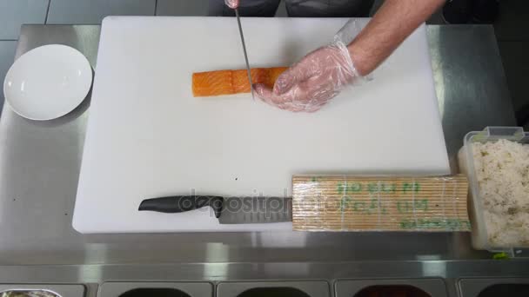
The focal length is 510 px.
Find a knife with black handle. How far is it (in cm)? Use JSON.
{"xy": [227, 207], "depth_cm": 81.0}
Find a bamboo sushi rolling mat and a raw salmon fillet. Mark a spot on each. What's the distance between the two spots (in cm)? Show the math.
Bamboo sushi rolling mat: pixel (379, 202), depth ≈ 78.4 cm
Raw salmon fillet: pixel (232, 81), depth ≈ 86.6 cm
Gap in the image plane ≈ 30.7 cm
Depth gap = 86.6 − 78.4 = 8.2 cm
Total distance = √(gap in the image plane² + depth gap²) = √(30.7² + 8.2²) = 31.8 cm
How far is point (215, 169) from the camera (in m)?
0.84
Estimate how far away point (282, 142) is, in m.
0.86
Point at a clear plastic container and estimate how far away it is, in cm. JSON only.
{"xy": [473, 181], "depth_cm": 79.0}
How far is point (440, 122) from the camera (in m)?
0.87
